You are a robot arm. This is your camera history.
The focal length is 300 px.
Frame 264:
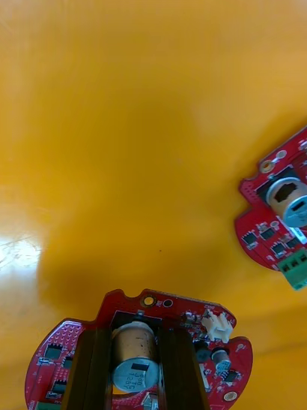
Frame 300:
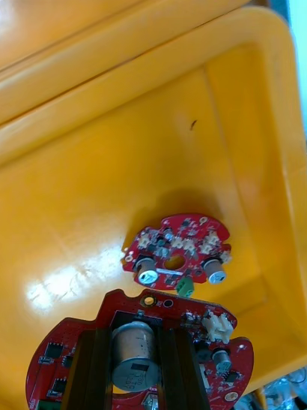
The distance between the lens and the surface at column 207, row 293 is 302 mm.
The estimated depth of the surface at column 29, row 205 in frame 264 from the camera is 109 mm.
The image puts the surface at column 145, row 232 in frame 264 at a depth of 130 mm.
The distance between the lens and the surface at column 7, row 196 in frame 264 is 105 mm.
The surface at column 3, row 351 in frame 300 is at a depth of 269 mm.
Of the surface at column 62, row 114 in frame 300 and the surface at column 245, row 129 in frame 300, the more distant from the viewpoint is the surface at column 245, row 129 in frame 300.
